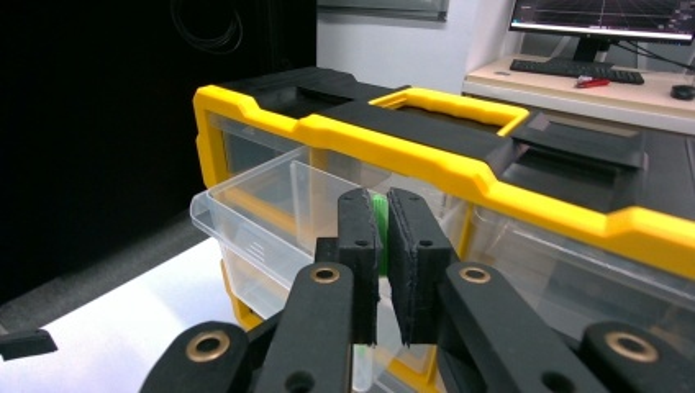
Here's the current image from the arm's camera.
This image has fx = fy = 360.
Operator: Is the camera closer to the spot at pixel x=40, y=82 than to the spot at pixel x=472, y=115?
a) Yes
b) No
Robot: b)
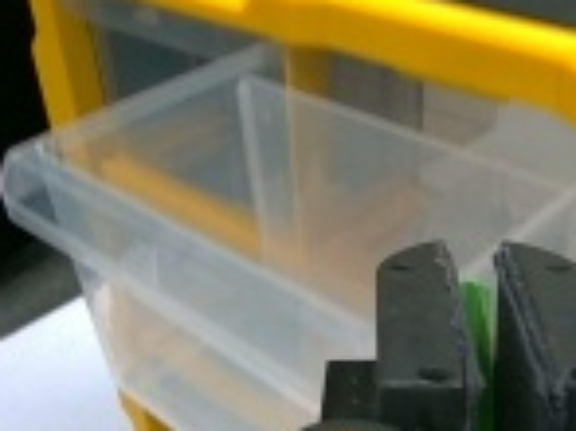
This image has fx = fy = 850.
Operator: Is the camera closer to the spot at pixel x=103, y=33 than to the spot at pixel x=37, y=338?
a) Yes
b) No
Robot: a)
